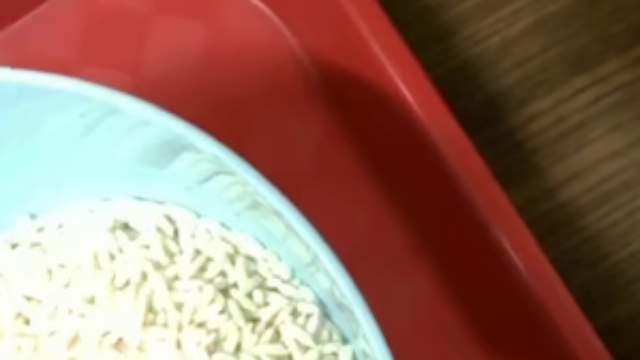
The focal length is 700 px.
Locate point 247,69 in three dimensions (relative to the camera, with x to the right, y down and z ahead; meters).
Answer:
(-0.013, -0.020, 0.135)

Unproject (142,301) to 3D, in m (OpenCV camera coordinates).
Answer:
(-0.029, 0.020, 0.120)

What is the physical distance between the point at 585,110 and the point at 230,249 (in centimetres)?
6.9

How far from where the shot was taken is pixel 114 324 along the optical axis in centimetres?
12.1

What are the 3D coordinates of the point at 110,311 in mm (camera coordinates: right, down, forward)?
(-35, 22, 121)

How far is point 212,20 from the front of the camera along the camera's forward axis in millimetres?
137

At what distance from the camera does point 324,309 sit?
0.375ft

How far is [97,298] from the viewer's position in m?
0.122

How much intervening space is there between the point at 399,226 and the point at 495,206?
22 millimetres

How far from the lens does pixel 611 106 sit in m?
0.124

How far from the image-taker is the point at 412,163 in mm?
120

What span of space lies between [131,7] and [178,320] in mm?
61

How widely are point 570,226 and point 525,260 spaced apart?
0.068 feet

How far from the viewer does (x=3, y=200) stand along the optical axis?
0.122 meters

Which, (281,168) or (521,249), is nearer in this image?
(521,249)

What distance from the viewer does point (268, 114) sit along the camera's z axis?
0.437ft

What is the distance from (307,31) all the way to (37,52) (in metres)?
0.053

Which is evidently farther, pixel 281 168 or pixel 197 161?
pixel 281 168

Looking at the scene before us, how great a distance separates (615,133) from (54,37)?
0.108 metres

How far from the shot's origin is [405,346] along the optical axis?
0.124 metres
